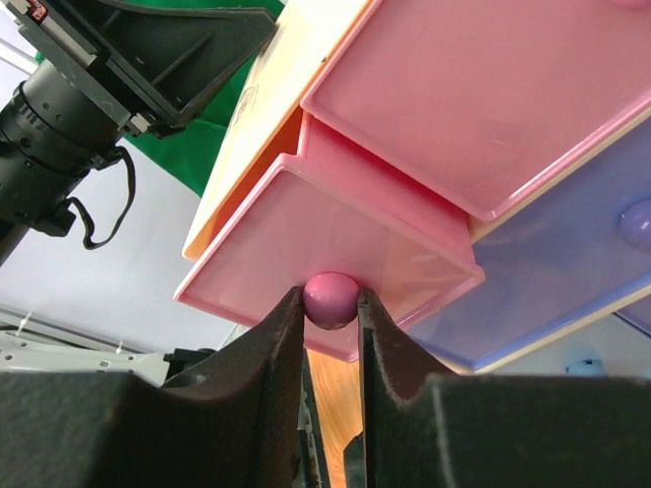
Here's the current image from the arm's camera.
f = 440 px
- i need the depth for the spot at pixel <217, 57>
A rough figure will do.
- approximately 0.26 meters
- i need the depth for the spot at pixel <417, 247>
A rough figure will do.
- approximately 0.13 meters
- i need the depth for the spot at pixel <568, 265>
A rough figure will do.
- approximately 0.17 meters
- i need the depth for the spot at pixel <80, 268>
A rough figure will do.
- approximately 0.75 meters
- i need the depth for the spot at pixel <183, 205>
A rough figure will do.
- approximately 0.73 meters
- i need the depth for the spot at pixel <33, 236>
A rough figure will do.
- approximately 0.71 meters
